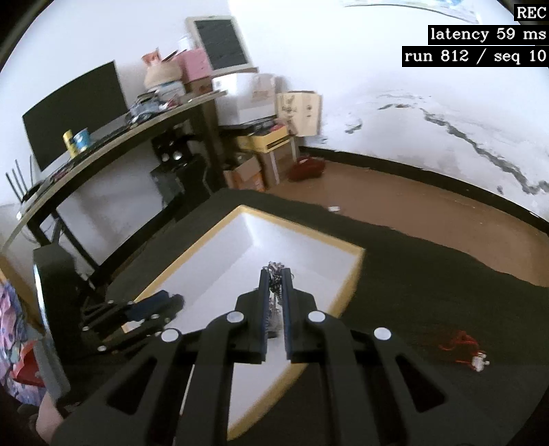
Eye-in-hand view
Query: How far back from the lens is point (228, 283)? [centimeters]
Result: 40.0 cm.
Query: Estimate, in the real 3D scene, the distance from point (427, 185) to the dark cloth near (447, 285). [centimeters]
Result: 129.9 cm.
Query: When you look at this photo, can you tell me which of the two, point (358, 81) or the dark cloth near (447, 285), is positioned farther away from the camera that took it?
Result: Point (358, 81).
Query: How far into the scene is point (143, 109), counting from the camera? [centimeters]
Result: 81.6 cm.
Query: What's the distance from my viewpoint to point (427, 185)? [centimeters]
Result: 123.6 cm.
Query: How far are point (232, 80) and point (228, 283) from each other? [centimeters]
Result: 119.5 cm.
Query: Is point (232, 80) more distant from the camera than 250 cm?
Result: Nope.
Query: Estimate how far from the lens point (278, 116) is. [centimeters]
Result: 153.8 cm.
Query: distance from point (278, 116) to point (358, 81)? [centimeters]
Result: 70.5 cm.
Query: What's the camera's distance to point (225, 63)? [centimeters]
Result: 124.7 cm.
